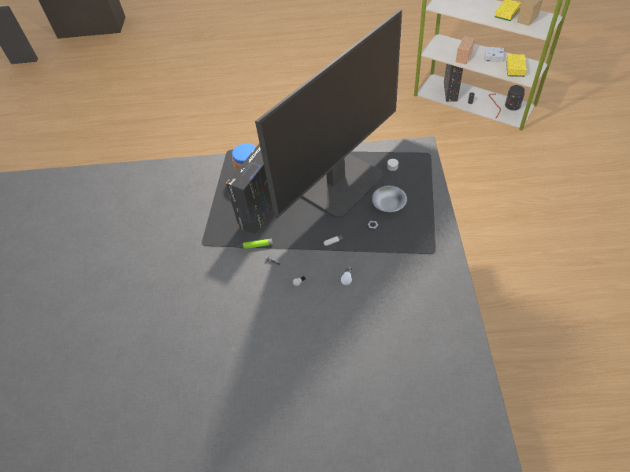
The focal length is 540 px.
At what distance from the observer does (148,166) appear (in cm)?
170.1

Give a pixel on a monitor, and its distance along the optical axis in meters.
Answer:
(332,126), 1.385 meters

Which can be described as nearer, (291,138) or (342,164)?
(291,138)

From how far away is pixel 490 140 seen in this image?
251.8cm

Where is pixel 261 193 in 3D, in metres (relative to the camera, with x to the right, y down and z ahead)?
(-0.143, -0.113, 1.452)

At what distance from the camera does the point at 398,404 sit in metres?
1.186

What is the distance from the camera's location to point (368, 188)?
5.124ft

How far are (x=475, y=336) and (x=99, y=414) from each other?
884 mm

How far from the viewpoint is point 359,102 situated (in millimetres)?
1430

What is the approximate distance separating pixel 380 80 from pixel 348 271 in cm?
52.5

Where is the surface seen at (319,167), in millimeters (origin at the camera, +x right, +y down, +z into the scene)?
(12, -184, 1436)

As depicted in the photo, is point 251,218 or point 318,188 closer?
point 251,218

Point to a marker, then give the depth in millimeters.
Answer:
(255, 244), 1462 millimeters

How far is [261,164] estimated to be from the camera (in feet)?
4.606

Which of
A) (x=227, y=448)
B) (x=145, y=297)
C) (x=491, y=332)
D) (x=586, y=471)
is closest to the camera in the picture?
(x=227, y=448)

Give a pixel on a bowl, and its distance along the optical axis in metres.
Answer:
(389, 199), 1.539 metres

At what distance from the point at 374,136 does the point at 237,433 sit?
68.67 inches

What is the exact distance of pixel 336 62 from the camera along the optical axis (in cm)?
125.8

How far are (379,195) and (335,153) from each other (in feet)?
0.604

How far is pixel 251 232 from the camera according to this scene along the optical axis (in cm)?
150.2
